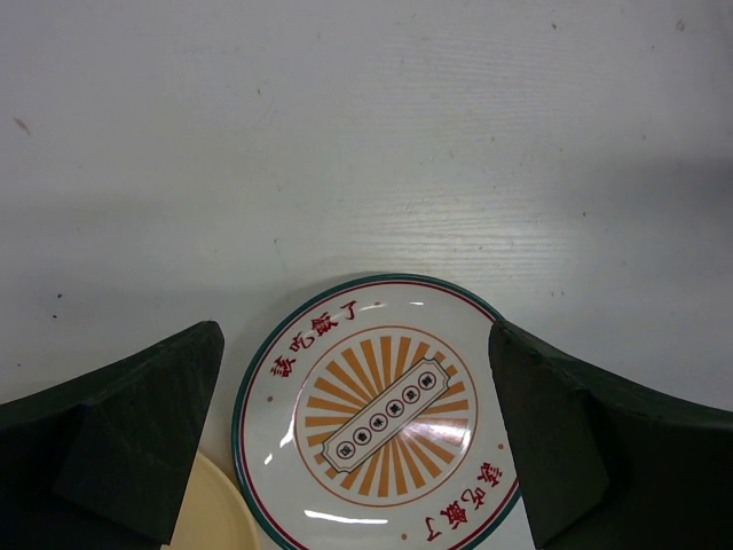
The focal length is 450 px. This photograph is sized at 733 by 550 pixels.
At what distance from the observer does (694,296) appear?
0.329m

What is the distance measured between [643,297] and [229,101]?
1.026 ft

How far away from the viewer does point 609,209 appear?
0.314 meters

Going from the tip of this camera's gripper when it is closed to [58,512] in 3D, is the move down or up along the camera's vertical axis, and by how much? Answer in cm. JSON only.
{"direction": "down", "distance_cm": 2.1}

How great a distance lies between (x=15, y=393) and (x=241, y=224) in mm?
166

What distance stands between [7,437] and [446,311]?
0.835 feet

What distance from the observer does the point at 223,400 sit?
280 mm

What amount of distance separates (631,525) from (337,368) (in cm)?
22.6

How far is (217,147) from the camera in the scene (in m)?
0.270

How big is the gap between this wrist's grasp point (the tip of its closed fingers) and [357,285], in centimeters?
12.3

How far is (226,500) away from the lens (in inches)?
10.90

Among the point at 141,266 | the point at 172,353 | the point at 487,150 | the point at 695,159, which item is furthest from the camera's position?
the point at 695,159

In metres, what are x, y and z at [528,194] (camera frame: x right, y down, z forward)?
(0.108, -0.059, 0.303)

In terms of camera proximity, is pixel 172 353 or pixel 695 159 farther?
pixel 695 159

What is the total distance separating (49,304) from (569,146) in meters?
0.346

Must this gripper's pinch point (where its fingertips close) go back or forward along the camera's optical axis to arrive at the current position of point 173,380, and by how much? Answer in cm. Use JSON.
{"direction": "back", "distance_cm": 3.6}

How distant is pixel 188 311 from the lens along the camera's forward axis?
0.274 metres

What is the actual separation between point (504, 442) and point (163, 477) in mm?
250

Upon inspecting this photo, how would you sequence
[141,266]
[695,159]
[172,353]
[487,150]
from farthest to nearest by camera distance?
1. [695,159]
2. [487,150]
3. [141,266]
4. [172,353]

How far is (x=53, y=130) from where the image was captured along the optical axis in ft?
0.834

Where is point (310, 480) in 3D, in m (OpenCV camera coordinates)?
(-0.038, 0.130, 0.291)

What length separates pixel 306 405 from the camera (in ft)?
0.939

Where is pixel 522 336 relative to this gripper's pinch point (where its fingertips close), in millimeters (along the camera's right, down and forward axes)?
(48, -1, -26)

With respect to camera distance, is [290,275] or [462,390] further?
[462,390]

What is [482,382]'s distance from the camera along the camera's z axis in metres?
0.305

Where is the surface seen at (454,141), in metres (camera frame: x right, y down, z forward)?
(0.055, -0.091, 0.293)

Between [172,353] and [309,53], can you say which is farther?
[309,53]
